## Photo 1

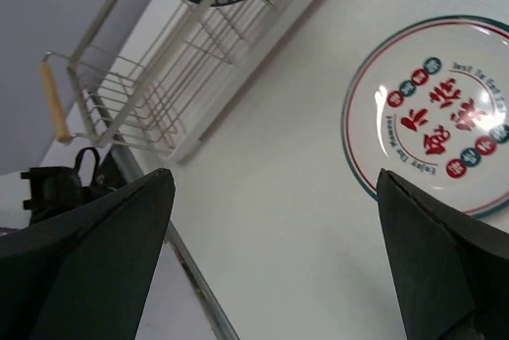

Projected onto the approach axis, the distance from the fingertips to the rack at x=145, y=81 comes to 0.246 metres.
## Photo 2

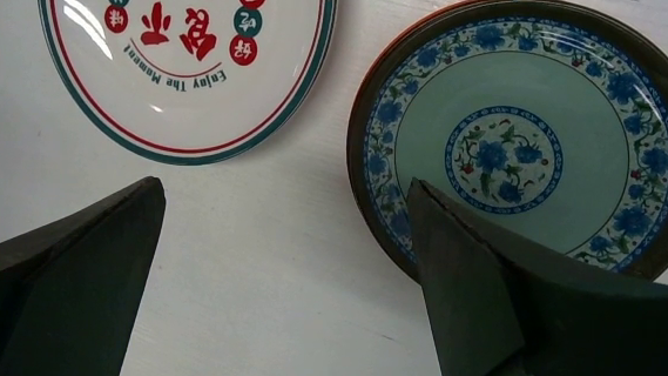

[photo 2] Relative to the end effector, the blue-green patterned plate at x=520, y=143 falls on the right.
